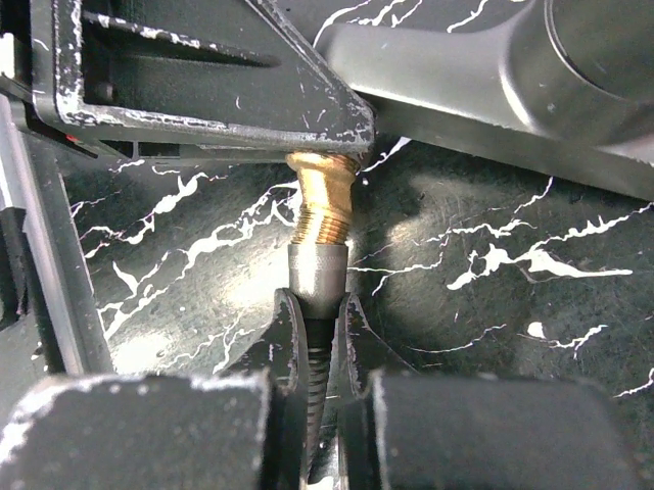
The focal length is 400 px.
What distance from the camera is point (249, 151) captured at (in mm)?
144

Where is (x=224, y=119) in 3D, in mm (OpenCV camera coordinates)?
(-30, -36, 111)

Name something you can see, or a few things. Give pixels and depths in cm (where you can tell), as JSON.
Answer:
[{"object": "brass thread", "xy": [322, 199]}, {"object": "thin black ribbed hose", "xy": [319, 373], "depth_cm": 13.3}]

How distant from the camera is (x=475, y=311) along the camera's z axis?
15.9cm

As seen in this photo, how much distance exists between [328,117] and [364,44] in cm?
2.9

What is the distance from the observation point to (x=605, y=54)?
0.297 ft

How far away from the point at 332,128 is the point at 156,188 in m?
0.136

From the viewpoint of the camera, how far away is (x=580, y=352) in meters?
0.146

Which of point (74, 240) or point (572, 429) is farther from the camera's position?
point (74, 240)

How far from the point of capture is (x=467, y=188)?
166mm

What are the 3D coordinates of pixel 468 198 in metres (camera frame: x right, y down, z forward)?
(0.057, -0.021, 0.165)

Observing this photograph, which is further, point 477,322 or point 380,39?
point 477,322

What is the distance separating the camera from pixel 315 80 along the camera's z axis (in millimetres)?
118

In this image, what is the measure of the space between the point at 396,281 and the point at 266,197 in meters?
0.075

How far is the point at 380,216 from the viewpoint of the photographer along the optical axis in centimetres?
17.6

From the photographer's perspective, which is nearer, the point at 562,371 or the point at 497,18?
the point at 562,371

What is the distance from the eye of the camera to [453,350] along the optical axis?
0.160m

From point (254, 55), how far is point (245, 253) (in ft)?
0.337
